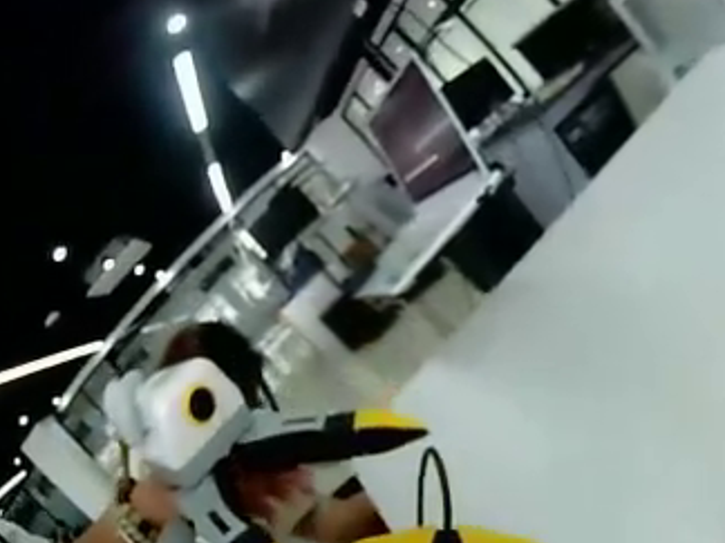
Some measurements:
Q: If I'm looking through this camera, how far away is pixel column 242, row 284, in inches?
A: 206.0 inches
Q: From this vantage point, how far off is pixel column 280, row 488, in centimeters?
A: 31.2 centimeters
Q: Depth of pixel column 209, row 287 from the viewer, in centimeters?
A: 526.5 centimeters
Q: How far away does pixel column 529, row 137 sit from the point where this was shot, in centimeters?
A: 203.4 centimeters
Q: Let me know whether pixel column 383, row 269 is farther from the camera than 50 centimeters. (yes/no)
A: yes
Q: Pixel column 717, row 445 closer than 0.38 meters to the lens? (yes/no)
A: yes
